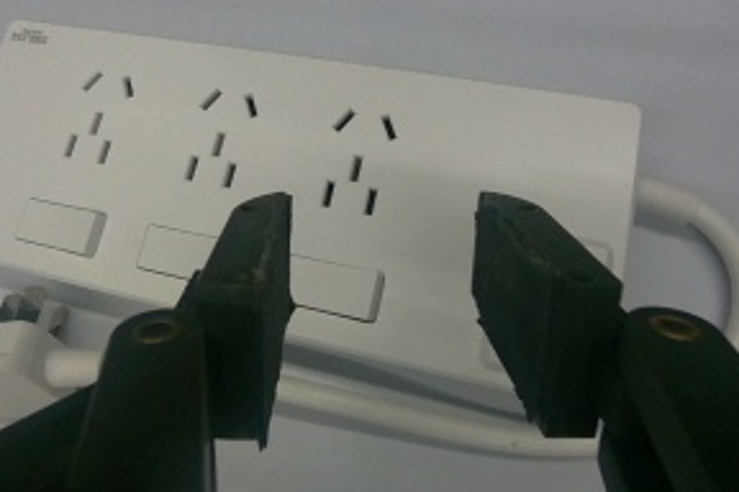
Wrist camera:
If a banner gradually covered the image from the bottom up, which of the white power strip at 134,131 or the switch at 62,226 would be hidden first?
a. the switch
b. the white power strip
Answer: a
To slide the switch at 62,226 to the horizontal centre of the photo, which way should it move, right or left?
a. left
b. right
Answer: b
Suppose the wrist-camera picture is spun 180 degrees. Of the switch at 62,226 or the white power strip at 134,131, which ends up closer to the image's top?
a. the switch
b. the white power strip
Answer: a
